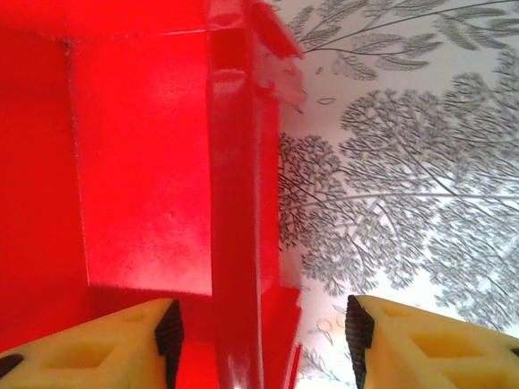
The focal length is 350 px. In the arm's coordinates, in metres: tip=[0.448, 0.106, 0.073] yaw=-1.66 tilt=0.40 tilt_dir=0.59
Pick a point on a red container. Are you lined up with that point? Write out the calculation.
Red container: pixel (128, 85)
Going straight down, the gripper lands at: (264, 313)
Offset right in the picture ≈ -0.075 m
Offset up in the picture ≈ 0.070 m
Picture right, in the arm's axes = (cos(yaw), sin(yaw)) = (cos(-1.66), sin(-1.66)) = (-0.089, -0.996)
Picture up, in the arm's axes = (-sin(yaw), cos(yaw)) = (0.996, -0.089)
Move = offset right × picture right + offset up × picture up = -0.075 × (-0.089, -0.996) + 0.070 × (0.996, -0.089) = (0.076, 0.068) m
Goal = tip + move = (0.448, 0.106) + (0.076, 0.068) = (0.524, 0.174) m
Length of the move = √(0.076² + 0.068²) = 0.102 m
Lined up (within 0.02 m)? 0.102 ≥ 0.02, so no
